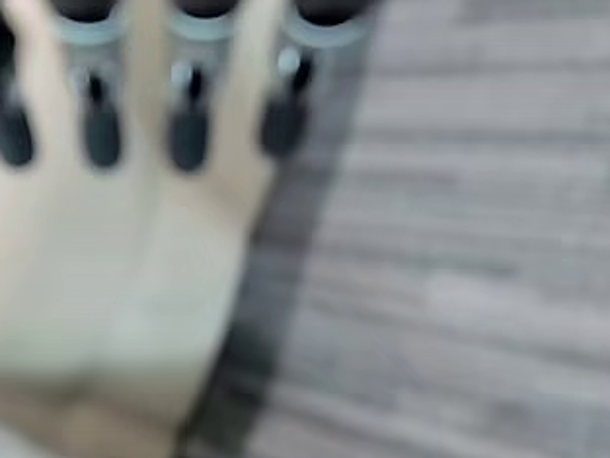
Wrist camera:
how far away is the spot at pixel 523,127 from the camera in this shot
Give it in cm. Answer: 63.2 cm.
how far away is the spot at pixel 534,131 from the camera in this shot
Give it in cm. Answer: 62.6 cm.
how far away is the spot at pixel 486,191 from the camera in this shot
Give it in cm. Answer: 61.5 cm.
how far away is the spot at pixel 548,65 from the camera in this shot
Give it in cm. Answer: 65.0 cm.
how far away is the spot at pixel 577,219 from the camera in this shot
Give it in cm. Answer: 58.2 cm.
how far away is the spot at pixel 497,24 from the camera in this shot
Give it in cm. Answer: 68.9 cm.
